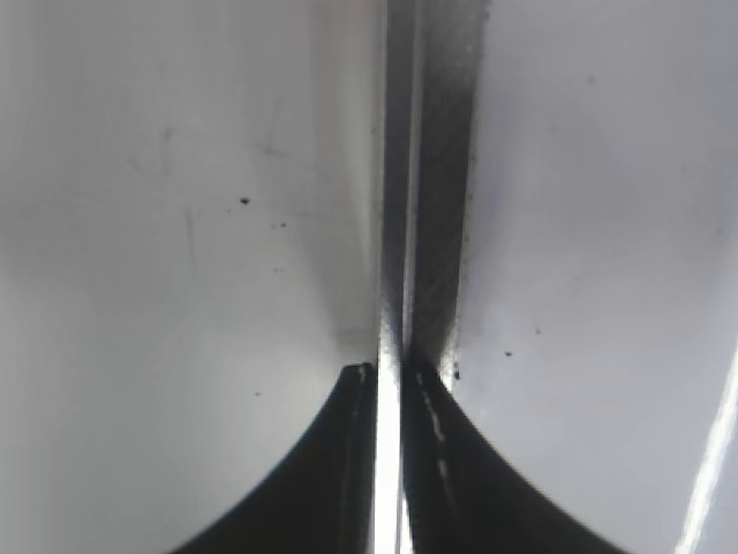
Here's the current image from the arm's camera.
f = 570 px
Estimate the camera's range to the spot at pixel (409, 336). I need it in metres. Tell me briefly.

The spot at pixel (409, 336) sits 0.129 m from the camera.

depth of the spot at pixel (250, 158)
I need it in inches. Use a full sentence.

The distance between the lens and the spot at pixel (250, 158) is 4.4 in.

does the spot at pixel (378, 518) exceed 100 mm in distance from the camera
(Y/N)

Y

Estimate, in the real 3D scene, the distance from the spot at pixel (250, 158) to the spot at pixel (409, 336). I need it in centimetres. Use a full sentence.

The Euclidean distance from the spot at pixel (250, 158) to the spot at pixel (409, 336) measures 5.2 cm.

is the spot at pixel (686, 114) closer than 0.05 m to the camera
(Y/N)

N

